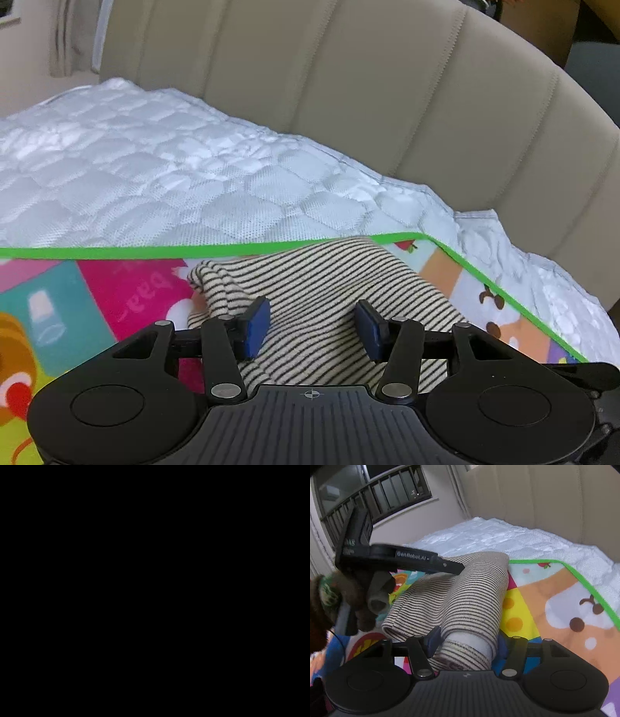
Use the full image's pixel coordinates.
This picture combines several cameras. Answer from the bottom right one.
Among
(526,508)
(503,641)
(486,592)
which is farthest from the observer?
(526,508)

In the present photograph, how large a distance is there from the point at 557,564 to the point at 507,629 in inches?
6.46

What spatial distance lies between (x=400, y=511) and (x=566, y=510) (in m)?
1.64

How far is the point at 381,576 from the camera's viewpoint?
0.15 m

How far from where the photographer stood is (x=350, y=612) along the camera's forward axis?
5.24 inches

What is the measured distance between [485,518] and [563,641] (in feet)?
2.44

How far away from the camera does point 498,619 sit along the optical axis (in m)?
0.12

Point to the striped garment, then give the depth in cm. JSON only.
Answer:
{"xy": [474, 597], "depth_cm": 12.7}

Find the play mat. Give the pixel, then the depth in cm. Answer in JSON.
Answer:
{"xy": [548, 598], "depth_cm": 19.1}

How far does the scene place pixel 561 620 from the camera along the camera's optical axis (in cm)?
15.9

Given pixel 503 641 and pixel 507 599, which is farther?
pixel 507 599

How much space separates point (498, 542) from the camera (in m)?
0.41

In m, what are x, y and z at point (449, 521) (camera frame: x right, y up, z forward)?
(-0.208, 0.894, 1.558)

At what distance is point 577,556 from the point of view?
246mm

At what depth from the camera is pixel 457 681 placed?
52 millimetres

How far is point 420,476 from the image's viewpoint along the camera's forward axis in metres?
1.20

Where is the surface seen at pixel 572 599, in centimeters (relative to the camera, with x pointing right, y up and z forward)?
(15.7, -0.6, 17.0)

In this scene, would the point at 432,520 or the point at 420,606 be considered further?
the point at 432,520

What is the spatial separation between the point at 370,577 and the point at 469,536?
446 millimetres
